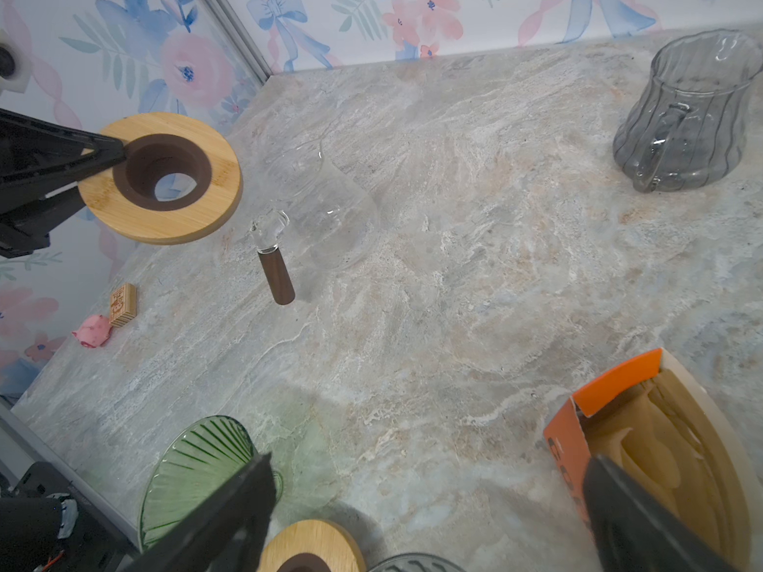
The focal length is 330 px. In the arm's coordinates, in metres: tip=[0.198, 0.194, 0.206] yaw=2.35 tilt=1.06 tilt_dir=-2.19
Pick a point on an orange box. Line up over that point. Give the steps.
Orange box: at (705, 413)
Where the gripper would land: (500, 495)
Gap right in the image ≈ 0.112 m
Gap up in the image ≈ 0.028 m
Image right, in the arm's axes = (cos(yaw), sin(yaw)) = (cos(2.35), sin(2.35)) = (-0.703, 0.711)
Image up, in the arm's axes = (-sin(yaw), cos(yaw)) = (-0.711, -0.703)
Move = gap right · image right + gap up · image up = 0.112 · (-0.703, 0.711) + 0.028 · (-0.711, -0.703) = (-0.099, 0.060) m
Goal = tip + move = (0.198, 0.194) + (-0.099, 0.060) = (0.099, 0.254) m
Length of the move = √((-0.099)² + 0.060²) = 0.116 m
Lined up already (within 0.02 m)? 0.116 ≥ 0.02, so no
